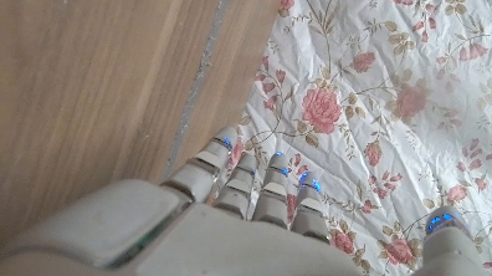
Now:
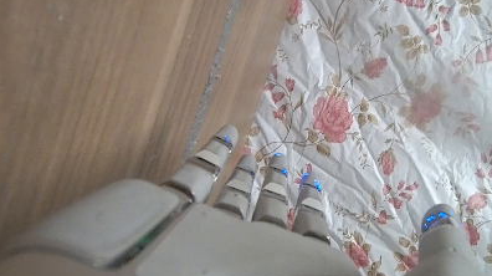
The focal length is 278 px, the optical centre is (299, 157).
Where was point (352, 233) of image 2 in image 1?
[338, 221]
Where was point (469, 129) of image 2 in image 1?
[451, 124]
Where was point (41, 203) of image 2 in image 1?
[44, 169]
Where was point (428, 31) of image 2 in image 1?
[414, 28]
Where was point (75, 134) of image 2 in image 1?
[75, 108]
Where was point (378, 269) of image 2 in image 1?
[362, 256]
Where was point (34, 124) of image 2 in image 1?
[40, 96]
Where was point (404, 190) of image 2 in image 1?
[388, 181]
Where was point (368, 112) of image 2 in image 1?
[356, 105]
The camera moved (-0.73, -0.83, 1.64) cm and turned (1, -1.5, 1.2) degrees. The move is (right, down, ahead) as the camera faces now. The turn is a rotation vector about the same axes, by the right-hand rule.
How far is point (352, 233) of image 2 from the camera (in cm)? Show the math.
In image 1: (338, 221)
Lens distortion: small, but non-square pixels can throw off triangulation
Depth ≈ 52.6 cm
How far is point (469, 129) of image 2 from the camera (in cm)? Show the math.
In image 1: (451, 124)
Lens distortion: small
With the camera's turn undone = (451, 124) rotated by (-1, 1.5, -1.2) degrees = (460, 125)
Disparity in x = 460 − 469 = -9 px, too small to triangulate
Depth ≈ 51.6 cm
